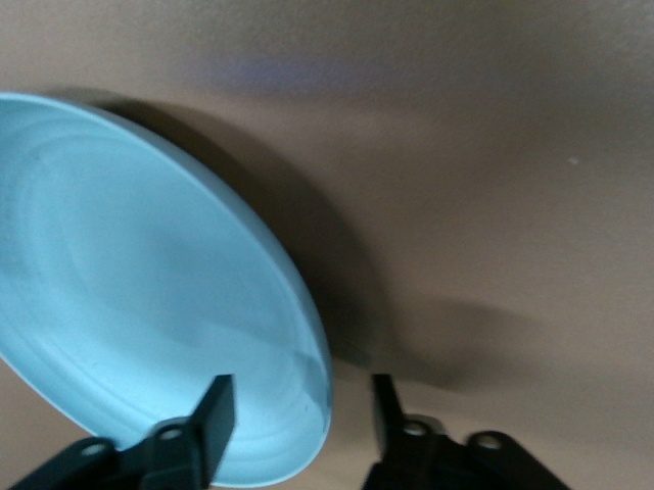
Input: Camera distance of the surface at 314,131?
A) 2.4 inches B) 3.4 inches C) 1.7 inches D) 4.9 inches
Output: D) 4.9 inches
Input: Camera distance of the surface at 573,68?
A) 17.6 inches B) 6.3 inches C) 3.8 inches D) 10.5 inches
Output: C) 3.8 inches
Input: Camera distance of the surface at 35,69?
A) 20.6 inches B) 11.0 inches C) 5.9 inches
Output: C) 5.9 inches
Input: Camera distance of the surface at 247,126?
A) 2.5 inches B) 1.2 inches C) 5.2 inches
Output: C) 5.2 inches
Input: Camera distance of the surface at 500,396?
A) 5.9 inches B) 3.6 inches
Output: A) 5.9 inches
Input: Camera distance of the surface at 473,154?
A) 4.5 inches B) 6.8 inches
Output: A) 4.5 inches
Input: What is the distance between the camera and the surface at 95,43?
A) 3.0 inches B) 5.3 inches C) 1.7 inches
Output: B) 5.3 inches
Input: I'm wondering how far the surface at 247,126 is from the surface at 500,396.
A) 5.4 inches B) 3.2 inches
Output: A) 5.4 inches
